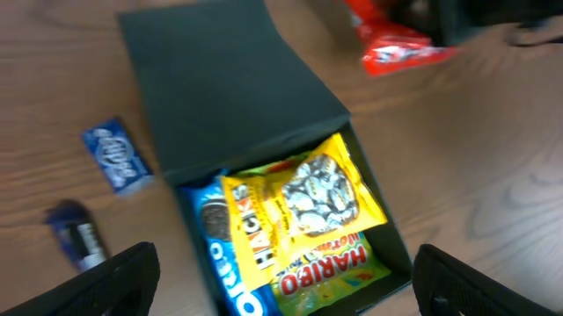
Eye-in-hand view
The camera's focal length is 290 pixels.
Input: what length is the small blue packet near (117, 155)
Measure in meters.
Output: It measures roughly 0.08 m.
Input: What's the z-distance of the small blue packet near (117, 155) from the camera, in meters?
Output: Depth: 0.29 m.
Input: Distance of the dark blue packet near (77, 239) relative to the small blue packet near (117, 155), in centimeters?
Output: Around 9 cm, point to point.
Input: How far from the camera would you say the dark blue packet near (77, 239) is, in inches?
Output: It's roughly 10 in from the lens.
